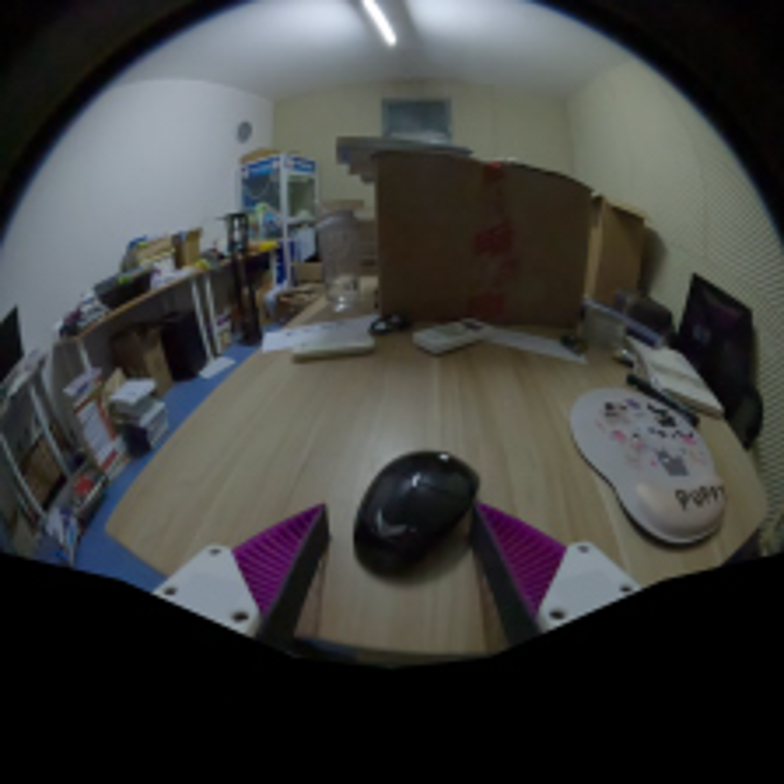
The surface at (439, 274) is nine centimetres above the table.
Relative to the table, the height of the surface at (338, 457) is zero centimetres.
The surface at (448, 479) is three centimetres above the table.
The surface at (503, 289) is seven centimetres above the table.
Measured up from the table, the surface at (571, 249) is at seventeen centimetres.
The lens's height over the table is eighteen centimetres.
